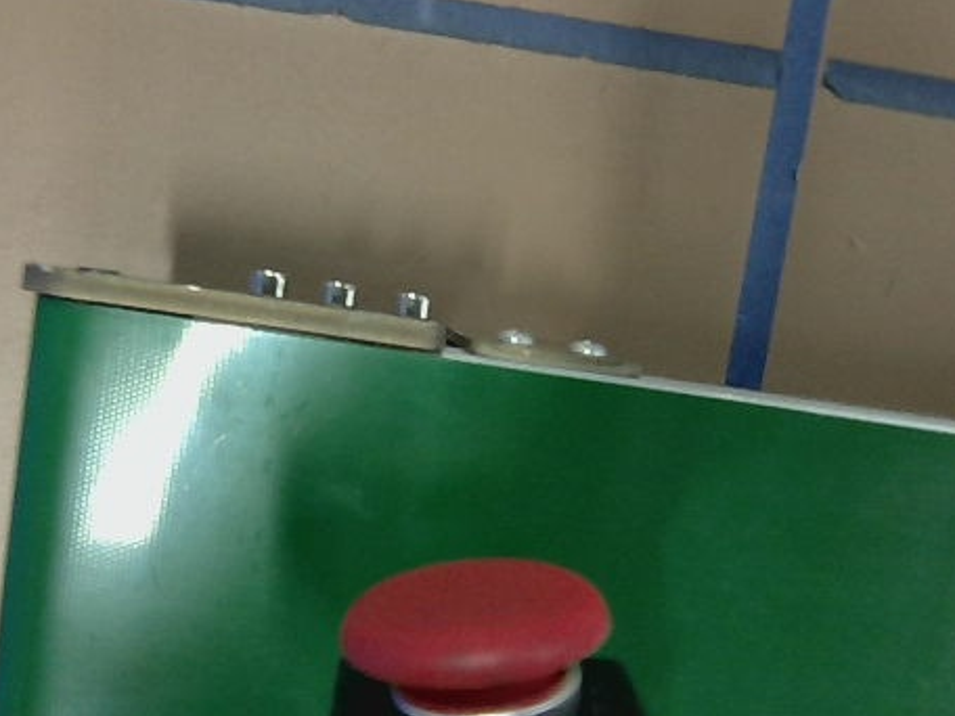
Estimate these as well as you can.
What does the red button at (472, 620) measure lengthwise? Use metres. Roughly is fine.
0.04 m
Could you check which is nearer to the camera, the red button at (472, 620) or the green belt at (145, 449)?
the red button
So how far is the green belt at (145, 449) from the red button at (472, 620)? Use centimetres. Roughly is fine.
9 cm
